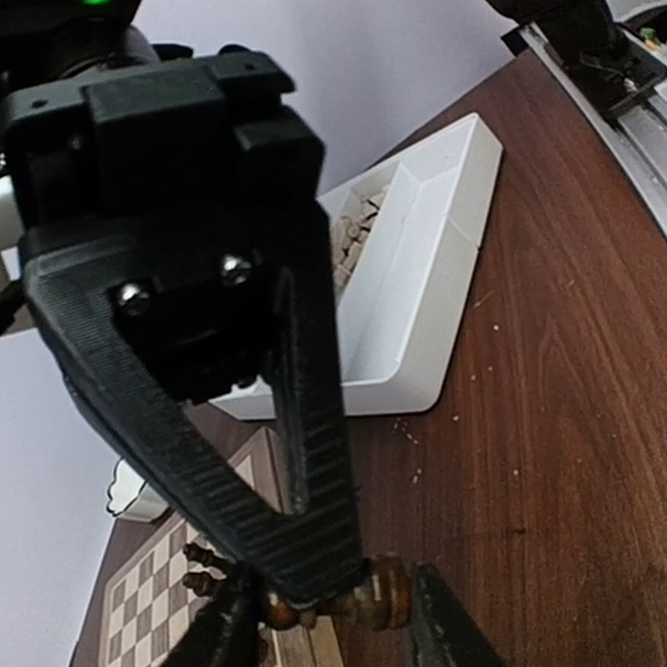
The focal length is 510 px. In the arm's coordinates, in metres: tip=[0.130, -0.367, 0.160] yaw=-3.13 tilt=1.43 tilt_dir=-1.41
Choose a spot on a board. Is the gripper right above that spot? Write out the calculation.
Board: pixel (134, 625)
Going straight down, the gripper lands at: (335, 585)
Error right in the image ≈ -0.372 m
Error up in the image ≈ 0.100 m, ignoring height (the point only appears below the landing spot because of the viewpoint)
Image right, in the arm's axes = (cos(yaw), sin(yaw)) = (cos(-3.13), sin(-3.13)) = (-1.000, -0.012)
Image up, in the arm's axes = (-sin(yaw), cos(yaw)) = (0.012, -1.000)
Move = error right · image right + error up · image up = -0.372 · (-1.000, -0.012) + 0.100 · (0.012, -1.000) = (0.373, -0.096) m
Goal = tip + move = (0.130, -0.367) + (0.373, -0.096) = (0.503, -0.463) m
Distance to move = √(0.373² + (-0.096)²) = 0.385 m
Lined up (within 0.02 m)? 0.385 ≥ 0.02, so no
